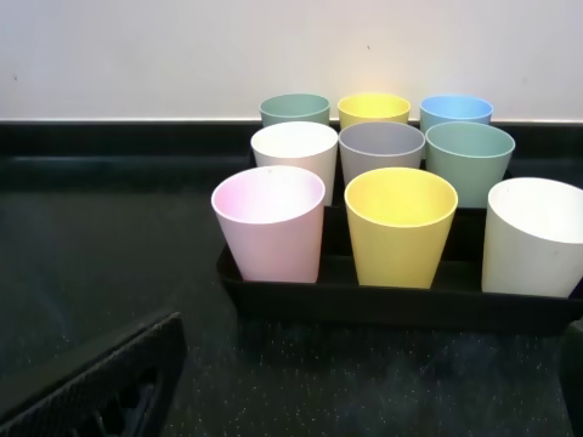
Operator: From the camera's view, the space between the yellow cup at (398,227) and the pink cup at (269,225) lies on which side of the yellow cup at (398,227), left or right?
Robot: Left.
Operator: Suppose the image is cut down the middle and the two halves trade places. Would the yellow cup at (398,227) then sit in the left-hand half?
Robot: Yes.
